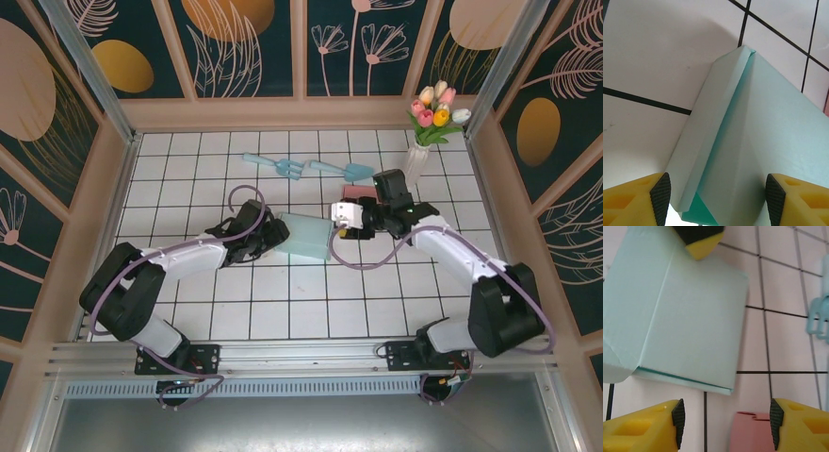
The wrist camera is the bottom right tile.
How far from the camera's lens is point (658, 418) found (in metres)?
0.071

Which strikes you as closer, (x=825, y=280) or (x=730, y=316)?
(x=730, y=316)

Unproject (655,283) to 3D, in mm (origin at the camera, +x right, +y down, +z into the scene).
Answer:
(-57, -52, 176)

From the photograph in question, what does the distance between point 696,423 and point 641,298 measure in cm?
14.8

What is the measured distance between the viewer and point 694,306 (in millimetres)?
198

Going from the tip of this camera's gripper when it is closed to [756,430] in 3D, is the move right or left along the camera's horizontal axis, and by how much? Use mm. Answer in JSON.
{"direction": "right", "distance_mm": 37}

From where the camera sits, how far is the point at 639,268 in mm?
170

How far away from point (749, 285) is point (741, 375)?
0.144 m

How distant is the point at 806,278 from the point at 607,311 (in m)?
0.349

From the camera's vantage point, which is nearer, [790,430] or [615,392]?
[790,430]

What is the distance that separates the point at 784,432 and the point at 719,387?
0.146 metres

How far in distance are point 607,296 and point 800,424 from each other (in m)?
0.162

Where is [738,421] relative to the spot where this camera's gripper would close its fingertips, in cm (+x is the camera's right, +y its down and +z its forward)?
(2.1, 6.2, 12.4)

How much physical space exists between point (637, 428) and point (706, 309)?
0.153m

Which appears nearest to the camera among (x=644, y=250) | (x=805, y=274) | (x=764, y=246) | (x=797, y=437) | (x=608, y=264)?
(x=797, y=437)

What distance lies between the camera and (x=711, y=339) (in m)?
0.209

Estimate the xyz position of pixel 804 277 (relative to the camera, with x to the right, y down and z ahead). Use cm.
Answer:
(17.3, -12.0, 35.7)

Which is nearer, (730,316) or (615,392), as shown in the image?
(615,392)

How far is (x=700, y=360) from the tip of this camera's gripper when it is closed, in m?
0.108

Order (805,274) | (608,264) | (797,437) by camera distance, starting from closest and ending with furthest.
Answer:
1. (797,437)
2. (608,264)
3. (805,274)

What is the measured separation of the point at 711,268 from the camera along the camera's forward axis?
217 mm

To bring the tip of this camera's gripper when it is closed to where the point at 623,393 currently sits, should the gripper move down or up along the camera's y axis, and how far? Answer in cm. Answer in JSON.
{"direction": "down", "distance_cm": 2.0}

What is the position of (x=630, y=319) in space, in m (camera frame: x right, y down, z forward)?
(-0.072, -0.016, 0.160)

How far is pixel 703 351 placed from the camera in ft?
0.660

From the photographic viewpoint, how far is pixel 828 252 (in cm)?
41.5

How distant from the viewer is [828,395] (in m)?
0.297

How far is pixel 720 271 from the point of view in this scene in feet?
0.744
